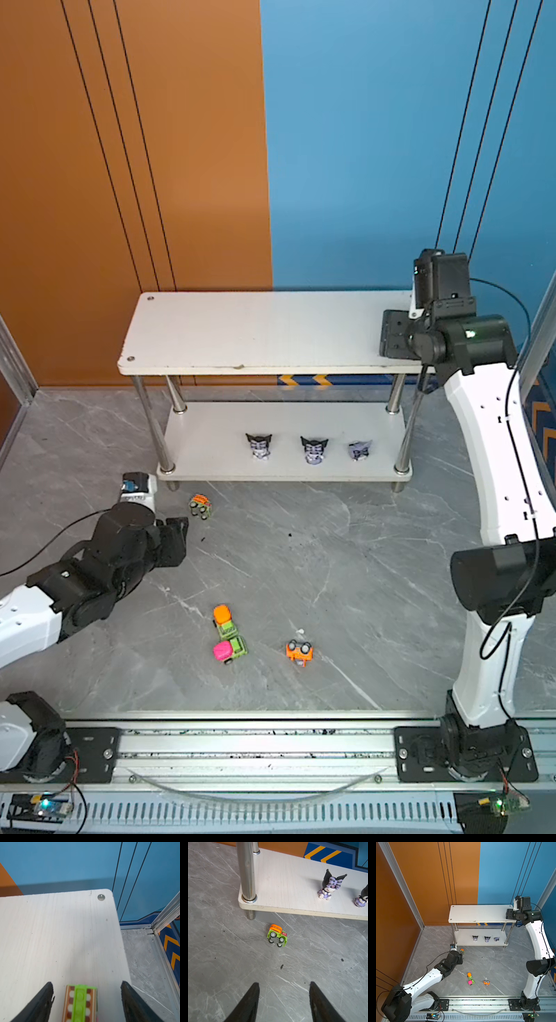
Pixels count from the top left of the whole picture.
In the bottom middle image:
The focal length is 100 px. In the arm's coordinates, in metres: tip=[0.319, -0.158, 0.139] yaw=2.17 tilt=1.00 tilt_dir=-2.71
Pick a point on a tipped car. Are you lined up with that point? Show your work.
Tipped car: at (277, 935)
Spot straight below the gripper: (267, 989)
Offset right in the picture ≈ 0.011 m
Offset up in the picture ≈ 0.101 m
Picture right, in the arm's axes = (cos(yaw), sin(yaw)) = (cos(2.17), sin(2.17)) = (-0.564, 0.826)
Picture up, in the arm's axes = (-sin(yaw), cos(yaw)) = (-0.826, -0.564)
Move = offset right × picture right + offset up × picture up = 0.011 × (-0.564, 0.826) + 0.101 × (-0.826, -0.564) = (-0.090, -0.048) m
Goal = tip + move = (0.319, -0.158) + (-0.090, -0.048) = (0.229, -0.206) m
Length of the move = √((-0.090)² + (-0.048)²) = 0.102 m
Lined up (within 0.02 m)? 0.102 ≥ 0.02, so no
